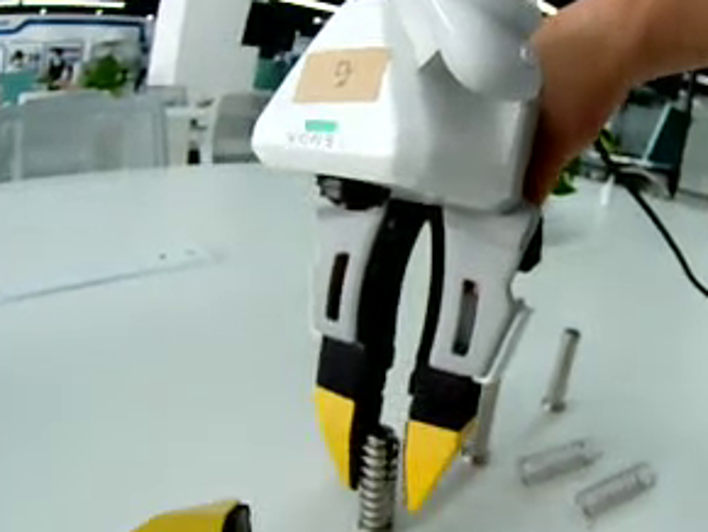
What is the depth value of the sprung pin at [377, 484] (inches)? 8 inches
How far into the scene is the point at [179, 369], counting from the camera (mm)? 342 millimetres
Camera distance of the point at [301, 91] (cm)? 12 centimetres
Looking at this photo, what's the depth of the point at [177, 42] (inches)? 207 inches
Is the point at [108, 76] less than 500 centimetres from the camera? yep
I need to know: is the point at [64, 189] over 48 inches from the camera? nope
